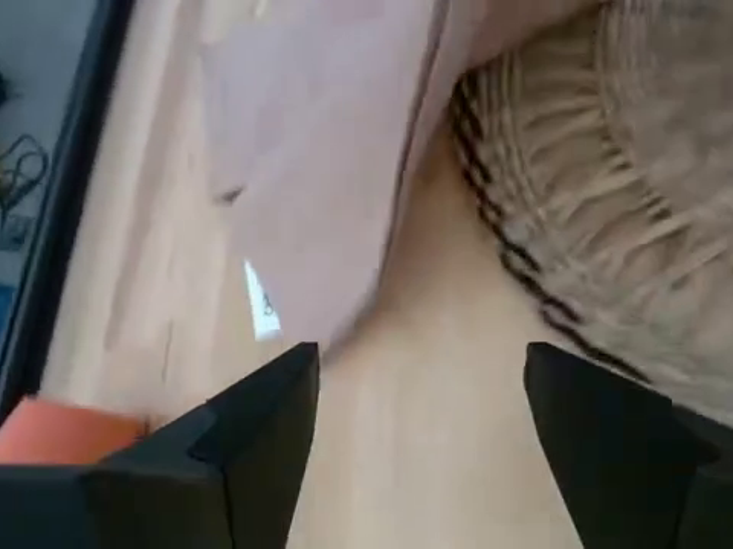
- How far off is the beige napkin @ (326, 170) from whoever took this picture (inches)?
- approx. 10.3 in
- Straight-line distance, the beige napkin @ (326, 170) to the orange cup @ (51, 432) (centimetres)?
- approx. 17.9 cm
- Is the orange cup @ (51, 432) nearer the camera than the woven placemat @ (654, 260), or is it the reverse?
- the woven placemat
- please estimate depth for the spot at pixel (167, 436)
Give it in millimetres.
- approx. 66 mm
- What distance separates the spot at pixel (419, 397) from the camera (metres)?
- approx. 0.205 m
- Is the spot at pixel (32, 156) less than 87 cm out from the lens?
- nope
